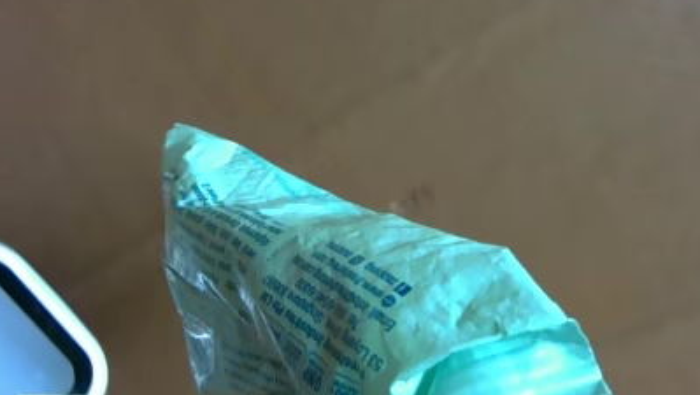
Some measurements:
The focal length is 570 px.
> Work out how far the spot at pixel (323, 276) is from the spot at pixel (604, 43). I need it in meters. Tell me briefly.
I'd say 0.158 m.
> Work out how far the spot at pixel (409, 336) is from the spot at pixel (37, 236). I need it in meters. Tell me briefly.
I'd say 0.274 m.
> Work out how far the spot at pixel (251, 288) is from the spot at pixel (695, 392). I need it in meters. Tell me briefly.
I'd say 0.228 m.
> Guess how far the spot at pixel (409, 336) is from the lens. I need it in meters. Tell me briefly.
Estimated at 0.071 m.
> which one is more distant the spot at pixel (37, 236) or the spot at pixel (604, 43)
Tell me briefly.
Looks like the spot at pixel (37, 236).
